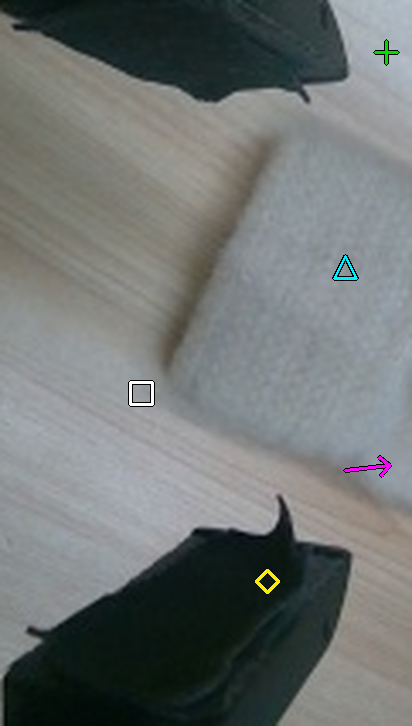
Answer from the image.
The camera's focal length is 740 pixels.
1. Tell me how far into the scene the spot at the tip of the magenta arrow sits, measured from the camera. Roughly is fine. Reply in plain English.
Looking through the camera, the spot at the tip of the magenta arrow is about 19 centimeters away.
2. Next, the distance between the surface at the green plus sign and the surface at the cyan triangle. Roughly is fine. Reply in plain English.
The surface at the cyan triangle lies at a distance from the surface at the green plus sign of about 6 centimeters.
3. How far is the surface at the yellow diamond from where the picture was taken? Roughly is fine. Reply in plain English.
Along the camera's viewing axis, the surface at the yellow diamond is 10 centimeters out.
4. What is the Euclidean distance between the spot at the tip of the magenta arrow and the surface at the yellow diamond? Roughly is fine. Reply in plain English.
A string stretched from the spot at the tip of the magenta arrow to the surface at the yellow diamond would measure 10 centimeters.
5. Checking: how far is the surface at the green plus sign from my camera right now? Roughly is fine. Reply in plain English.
The surface at the green plus sign lies at roughly 18 centimeters from the camera.
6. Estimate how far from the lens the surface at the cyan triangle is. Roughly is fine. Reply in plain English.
The camera sees the surface at the cyan triangle at a depth of 18 centimeters.
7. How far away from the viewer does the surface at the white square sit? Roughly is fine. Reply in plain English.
Measured from the camera, the surface at the white square is 19 centimeters away.
